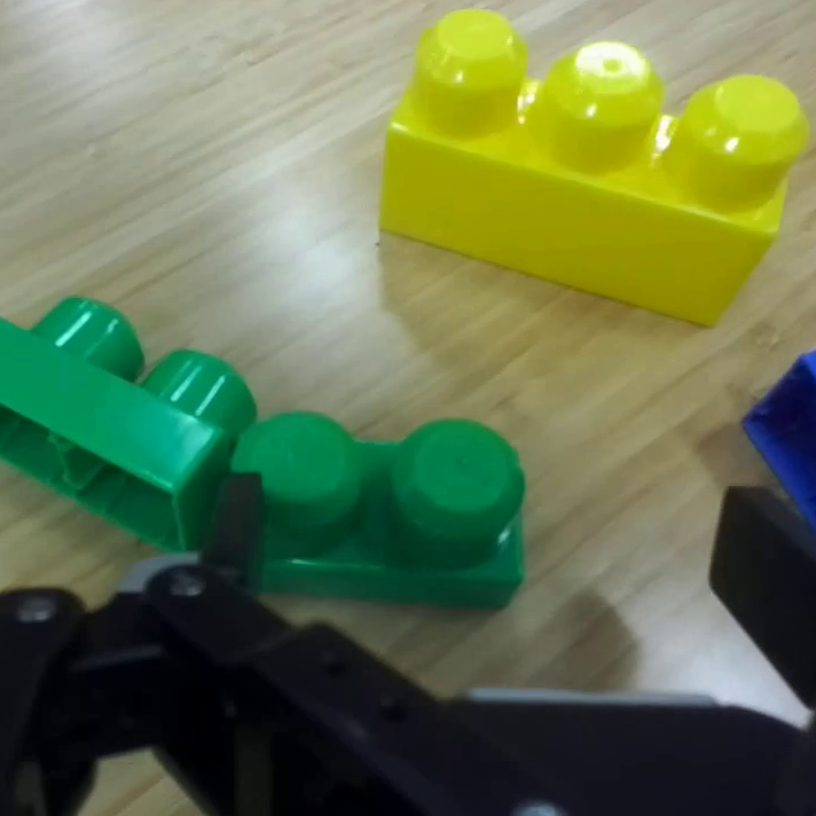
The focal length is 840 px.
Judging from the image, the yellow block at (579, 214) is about 9.3 cm long.
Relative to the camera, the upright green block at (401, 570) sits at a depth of 16.8 cm.
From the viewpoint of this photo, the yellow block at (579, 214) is 20.5 cm away.
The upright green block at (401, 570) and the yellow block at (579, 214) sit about 9.9 cm from each other.
